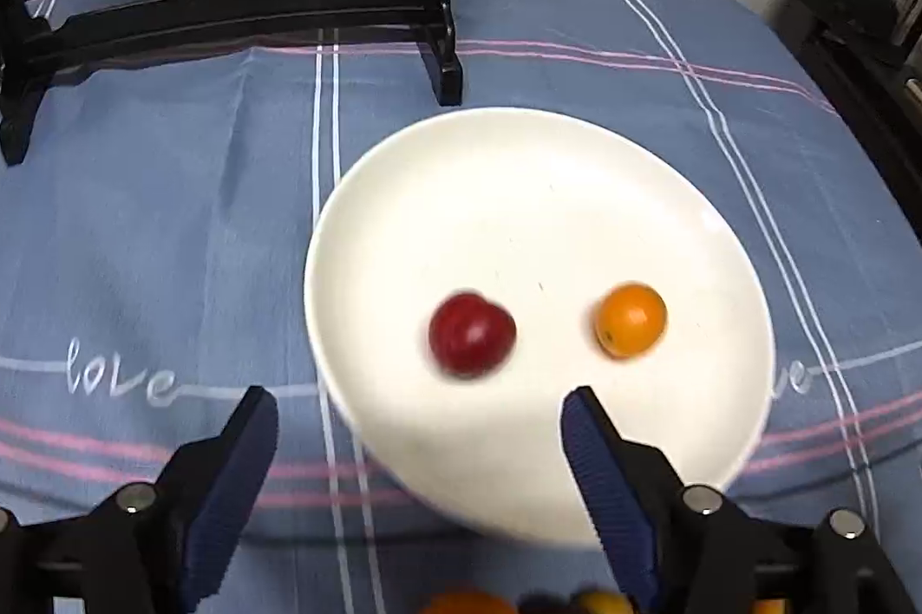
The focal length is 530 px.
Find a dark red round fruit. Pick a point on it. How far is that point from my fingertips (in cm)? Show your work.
Where the fingertips would meet: pixel (415, 393), depth: about 13.1 cm
Dark red round fruit: pixel (472, 333), depth: about 22.5 cm
Forward = object depth - fingertip depth = 22.5 - 13.1 = 9.4 cm
Right of the fingertips: about 2.4 cm
Down from the fingertips: about -0.1 cm
Straight-line distance = sqrt(forward^2 + right^2 + down^2) = sqrt(9.4^2 + 2.4^2 + (-0.1)^2) = 9.7 cm
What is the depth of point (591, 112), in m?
0.370
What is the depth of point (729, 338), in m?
0.264
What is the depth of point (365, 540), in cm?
20.7
